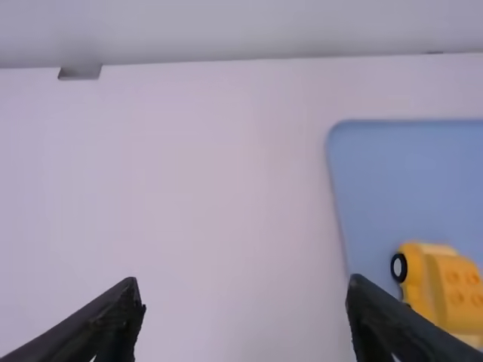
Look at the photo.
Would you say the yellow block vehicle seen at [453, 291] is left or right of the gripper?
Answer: Right, judging by the image.
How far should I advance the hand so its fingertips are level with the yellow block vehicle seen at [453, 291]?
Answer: 106 mm in the pointing direction.
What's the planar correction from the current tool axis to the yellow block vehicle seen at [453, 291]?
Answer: It's 169 mm right and 109 mm down.
